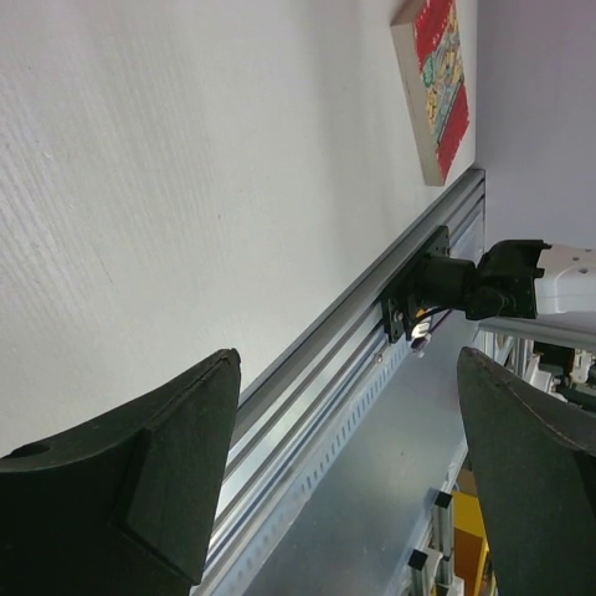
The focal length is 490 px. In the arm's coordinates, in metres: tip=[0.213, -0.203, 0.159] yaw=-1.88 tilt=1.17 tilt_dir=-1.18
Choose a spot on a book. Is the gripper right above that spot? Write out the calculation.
Book: pixel (425, 27)
Where the gripper would land: (67, 304)
Gap right in the picture ≈ 0.370 m
Gap up in the picture ≈ 0.200 m
Picture right, in the arm's axes = (cos(yaw), sin(yaw)) = (cos(-1.88), sin(-1.88)) = (-0.304, -0.953)
Picture up, in the arm's axes = (-sin(yaw), cos(yaw)) = (0.953, -0.304)
Move = gap right × picture right + gap up × picture up = 0.370 × (-0.304, -0.953) + 0.200 × (0.953, -0.304) = (0.078, -0.413) m
Target = tip + move = (0.213, -0.203) + (0.078, -0.413) = (0.291, -0.616) m
Length of the move = √(0.078² + (-0.413)²) = 0.420 m
Lined up (within 0.02 m)? 0.420 ≥ 0.02, so no
